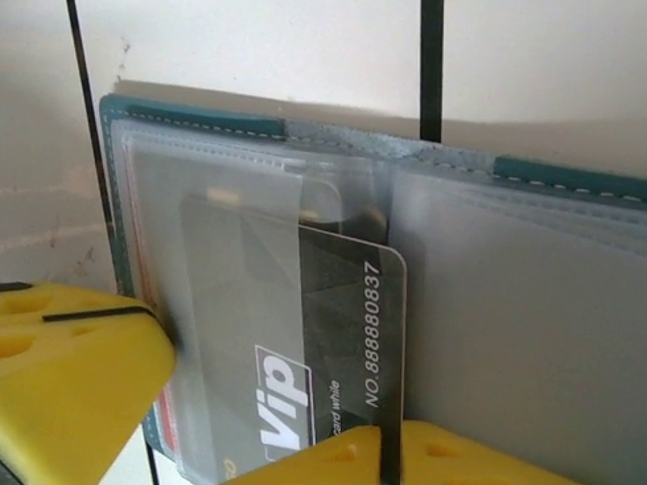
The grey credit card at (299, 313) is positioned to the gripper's left.
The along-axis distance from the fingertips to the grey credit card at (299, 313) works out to 1.4 centimeters.
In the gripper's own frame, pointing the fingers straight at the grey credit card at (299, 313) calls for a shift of 1.7 centimeters to the left and 2.0 centimeters up.
